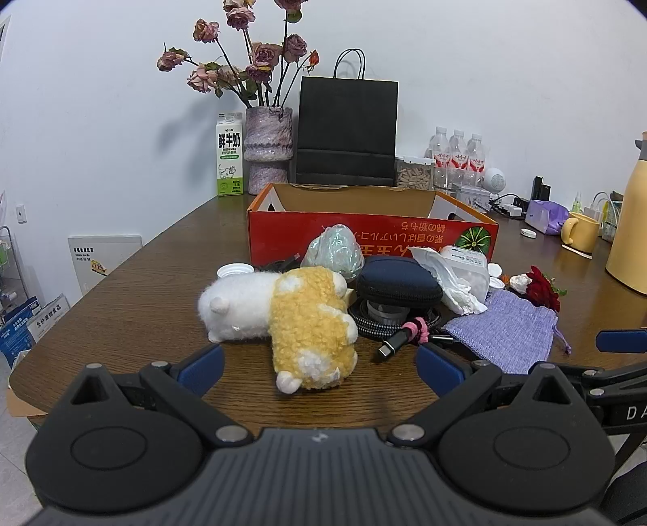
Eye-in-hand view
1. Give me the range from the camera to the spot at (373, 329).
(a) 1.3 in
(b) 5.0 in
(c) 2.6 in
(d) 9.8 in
(d)
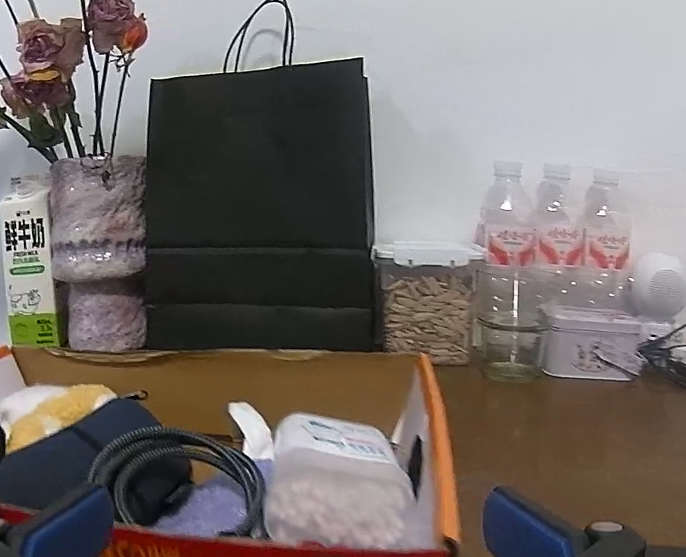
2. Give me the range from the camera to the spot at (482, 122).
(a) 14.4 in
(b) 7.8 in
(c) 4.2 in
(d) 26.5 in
(d)
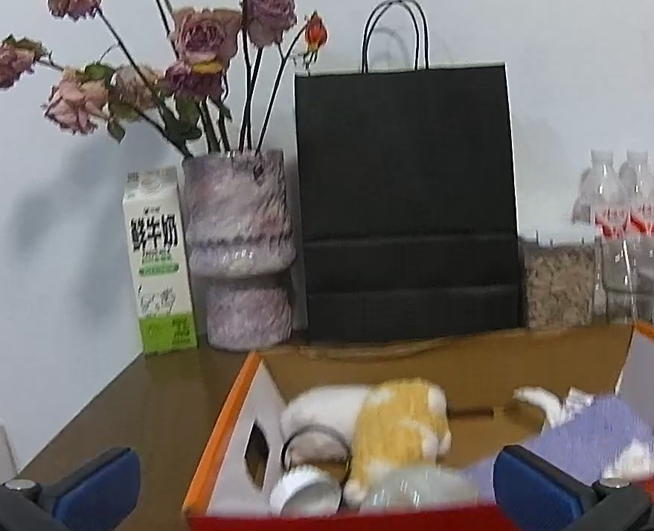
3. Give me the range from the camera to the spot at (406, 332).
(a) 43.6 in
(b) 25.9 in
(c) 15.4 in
(b)
